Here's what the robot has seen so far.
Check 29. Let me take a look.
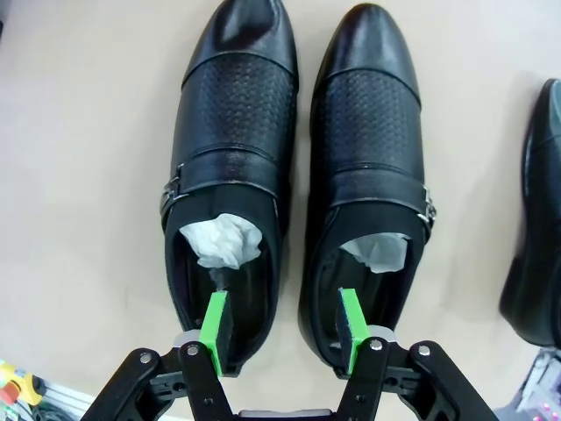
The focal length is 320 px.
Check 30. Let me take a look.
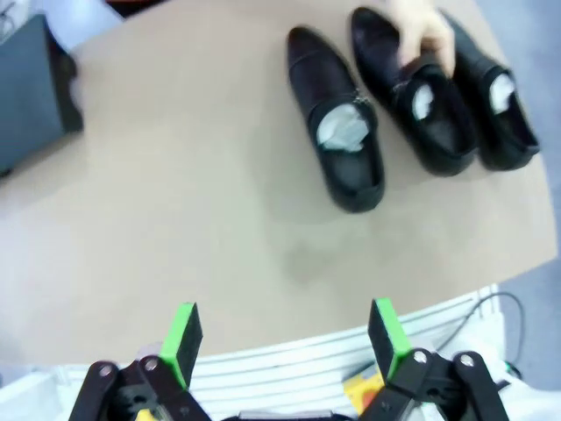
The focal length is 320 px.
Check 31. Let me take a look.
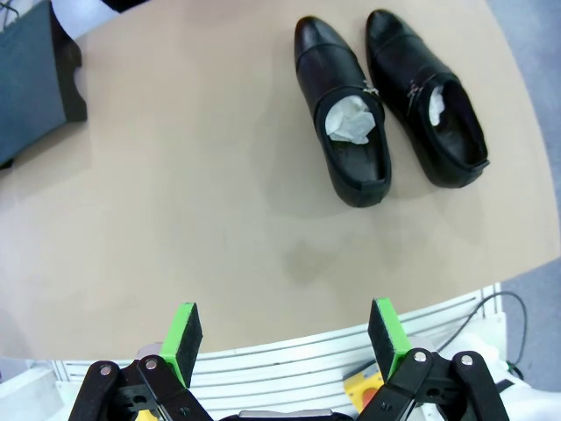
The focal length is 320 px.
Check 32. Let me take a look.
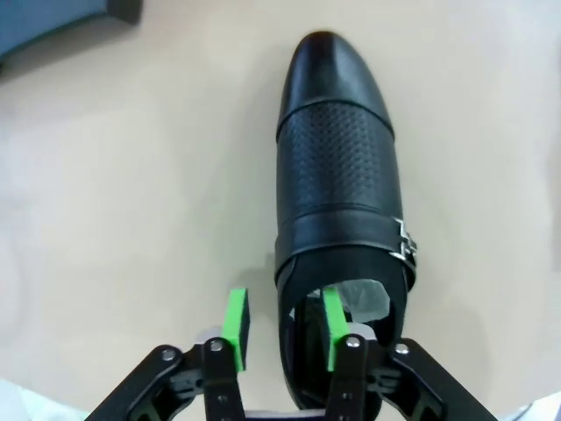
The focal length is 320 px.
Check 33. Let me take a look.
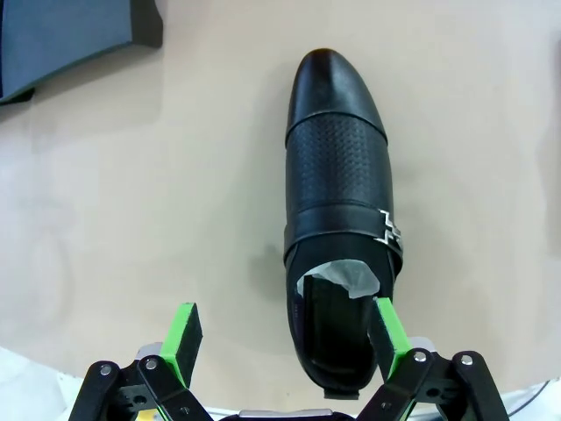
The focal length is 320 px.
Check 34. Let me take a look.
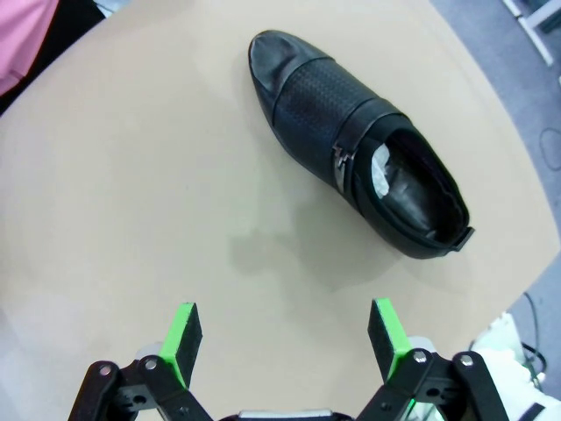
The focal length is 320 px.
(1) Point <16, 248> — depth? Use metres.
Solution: approximately 0.313 meters
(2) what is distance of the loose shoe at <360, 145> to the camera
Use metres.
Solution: approximately 0.226 meters
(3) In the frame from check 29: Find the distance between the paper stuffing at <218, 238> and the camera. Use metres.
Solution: approximately 0.179 meters
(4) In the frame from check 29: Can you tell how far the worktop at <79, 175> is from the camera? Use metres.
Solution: approximately 0.247 meters
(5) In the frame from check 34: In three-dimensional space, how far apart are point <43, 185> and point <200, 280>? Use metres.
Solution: approximately 0.232 meters
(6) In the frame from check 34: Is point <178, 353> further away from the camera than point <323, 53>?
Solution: no
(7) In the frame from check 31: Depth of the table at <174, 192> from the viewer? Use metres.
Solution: approximately 0.434 meters
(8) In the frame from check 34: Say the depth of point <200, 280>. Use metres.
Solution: approximately 0.318 meters
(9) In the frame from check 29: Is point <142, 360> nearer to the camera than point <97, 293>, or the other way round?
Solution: point <142, 360>
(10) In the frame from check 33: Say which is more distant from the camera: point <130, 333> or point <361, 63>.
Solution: point <130, 333>
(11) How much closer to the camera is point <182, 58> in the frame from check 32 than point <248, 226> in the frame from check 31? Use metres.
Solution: 0.182 meters
